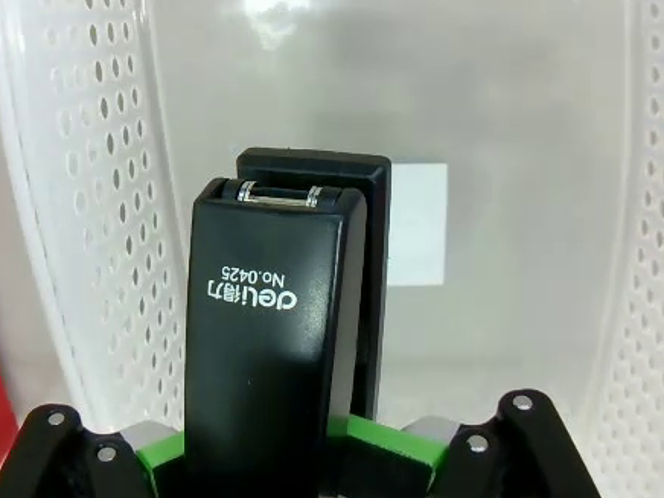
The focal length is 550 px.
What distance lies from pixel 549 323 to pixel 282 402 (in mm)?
171

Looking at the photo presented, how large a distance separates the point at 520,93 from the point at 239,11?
106 millimetres

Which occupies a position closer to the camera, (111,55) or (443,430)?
(443,430)

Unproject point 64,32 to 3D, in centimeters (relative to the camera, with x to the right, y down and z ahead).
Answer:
(-7.6, -6.1, 13.6)

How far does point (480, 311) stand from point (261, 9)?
0.147 meters

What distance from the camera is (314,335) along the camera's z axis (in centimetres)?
8.6

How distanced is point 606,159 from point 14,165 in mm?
204

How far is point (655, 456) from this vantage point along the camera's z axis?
184 mm

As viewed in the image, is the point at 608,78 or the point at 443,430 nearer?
the point at 443,430

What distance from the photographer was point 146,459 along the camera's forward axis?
0.330 ft

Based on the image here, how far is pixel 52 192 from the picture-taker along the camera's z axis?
0.137 meters

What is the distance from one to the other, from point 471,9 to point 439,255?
94mm

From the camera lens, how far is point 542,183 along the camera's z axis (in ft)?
0.664

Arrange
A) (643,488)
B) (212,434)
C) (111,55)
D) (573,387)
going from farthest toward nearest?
(573,387) → (643,488) → (111,55) → (212,434)

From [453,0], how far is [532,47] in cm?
3.4

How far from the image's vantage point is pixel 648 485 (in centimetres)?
18.8

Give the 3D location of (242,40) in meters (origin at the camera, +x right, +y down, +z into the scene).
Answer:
(-0.031, -0.075, 0.187)

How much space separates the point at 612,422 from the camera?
22.0cm

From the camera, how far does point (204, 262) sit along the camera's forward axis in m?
0.088

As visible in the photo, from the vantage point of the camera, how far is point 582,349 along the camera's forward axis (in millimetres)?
230

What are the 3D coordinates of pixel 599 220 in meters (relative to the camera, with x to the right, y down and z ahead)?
(0.108, -0.010, 0.206)

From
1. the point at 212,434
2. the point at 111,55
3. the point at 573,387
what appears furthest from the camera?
the point at 573,387
